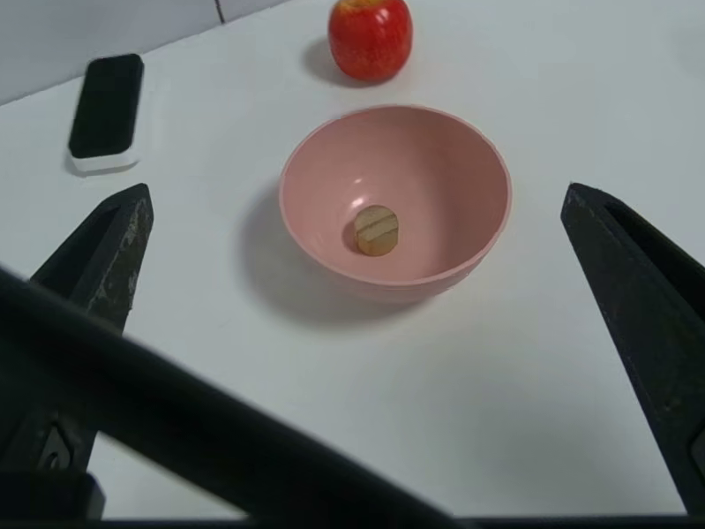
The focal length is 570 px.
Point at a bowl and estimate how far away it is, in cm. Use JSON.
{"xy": [401, 156], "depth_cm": 42.9}
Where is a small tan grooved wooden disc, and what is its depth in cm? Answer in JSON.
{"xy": [377, 221], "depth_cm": 41.1}
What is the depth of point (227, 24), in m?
0.62
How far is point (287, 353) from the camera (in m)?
0.38
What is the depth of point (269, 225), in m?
0.45
